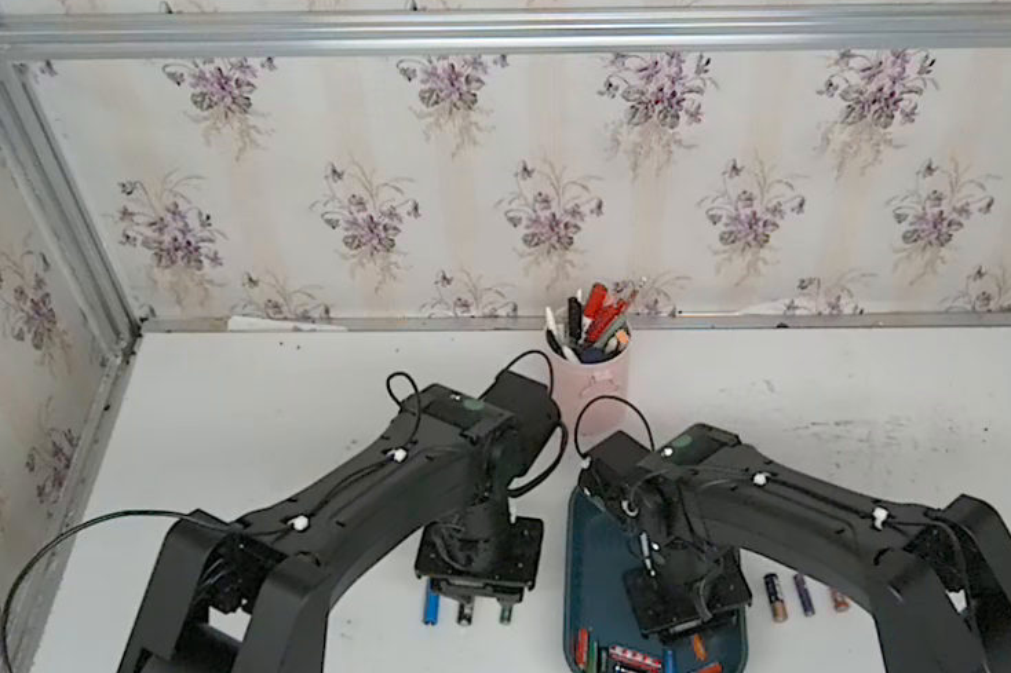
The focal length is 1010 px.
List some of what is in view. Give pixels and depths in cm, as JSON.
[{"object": "pens in cup", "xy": [594, 329], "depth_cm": 108.6}]
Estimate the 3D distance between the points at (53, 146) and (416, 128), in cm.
37.9
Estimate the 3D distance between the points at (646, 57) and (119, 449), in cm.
71.2
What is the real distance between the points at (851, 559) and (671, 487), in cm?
15.5
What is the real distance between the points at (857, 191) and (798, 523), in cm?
63.6
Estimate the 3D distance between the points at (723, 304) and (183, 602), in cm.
86.2
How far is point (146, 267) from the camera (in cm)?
120.4
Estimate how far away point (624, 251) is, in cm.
119.5
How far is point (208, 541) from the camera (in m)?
0.528
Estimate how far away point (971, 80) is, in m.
1.046
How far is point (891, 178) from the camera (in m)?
1.130
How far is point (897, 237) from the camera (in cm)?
119.2
